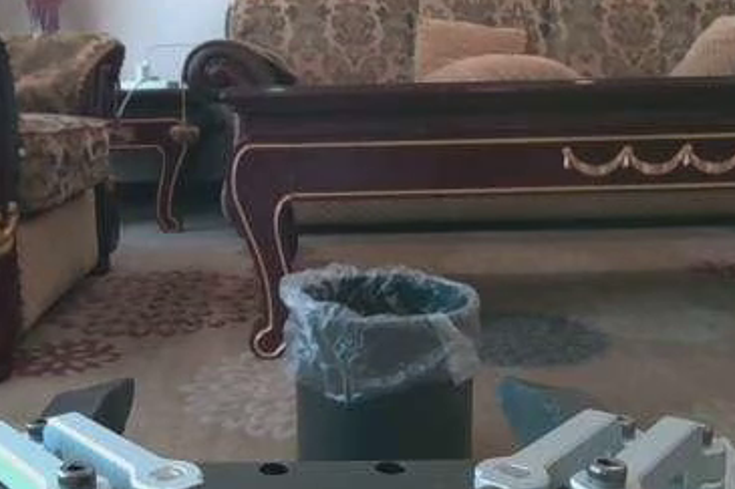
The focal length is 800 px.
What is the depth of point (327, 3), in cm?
324.8
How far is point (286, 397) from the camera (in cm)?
134.4
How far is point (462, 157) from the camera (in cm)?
147.0
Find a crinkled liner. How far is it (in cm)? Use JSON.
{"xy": [371, 331], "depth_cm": 86.9}
